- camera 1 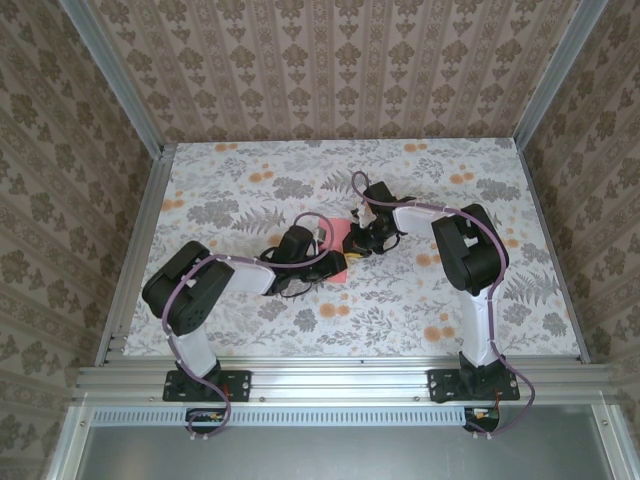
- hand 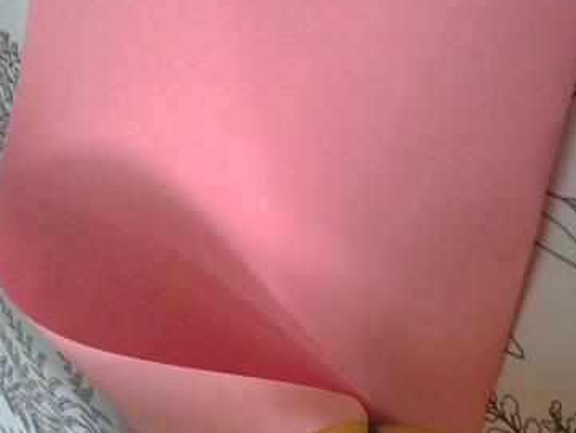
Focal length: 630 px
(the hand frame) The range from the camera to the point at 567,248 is 2 inches.
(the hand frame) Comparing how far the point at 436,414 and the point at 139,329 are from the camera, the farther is the point at 139,329.
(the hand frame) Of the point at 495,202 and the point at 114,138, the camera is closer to the point at 495,202.
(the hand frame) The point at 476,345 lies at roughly 3 inches from the camera.
